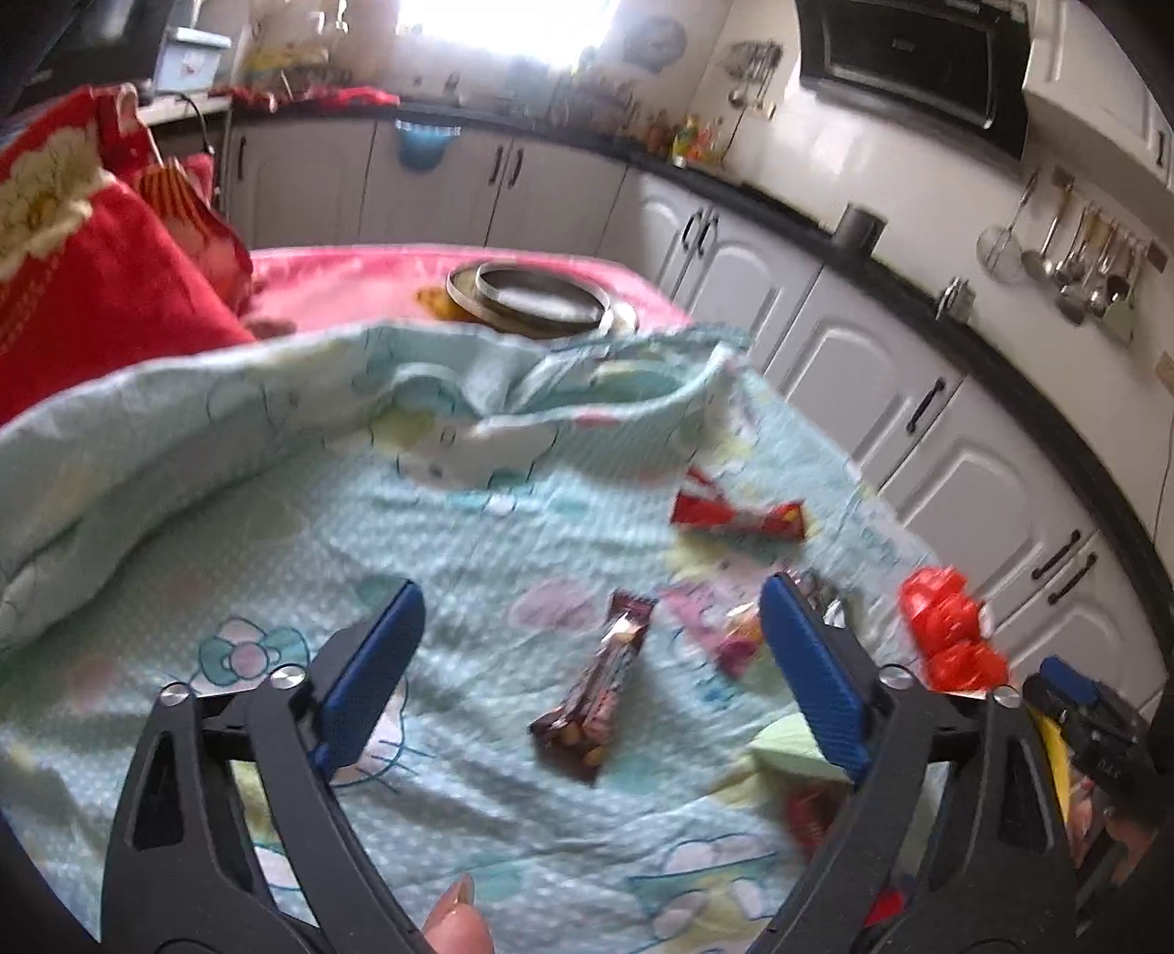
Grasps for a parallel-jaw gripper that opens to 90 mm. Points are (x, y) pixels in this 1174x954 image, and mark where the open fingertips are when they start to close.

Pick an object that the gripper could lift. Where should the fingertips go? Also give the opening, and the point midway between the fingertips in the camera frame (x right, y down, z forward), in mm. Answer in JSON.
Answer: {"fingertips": [[773, 491], [781, 561]], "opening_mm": 71, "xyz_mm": [133, 39, 294]}

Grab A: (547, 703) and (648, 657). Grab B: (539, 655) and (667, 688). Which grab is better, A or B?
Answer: B

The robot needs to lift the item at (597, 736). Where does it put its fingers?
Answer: [[566, 647], [646, 690]]

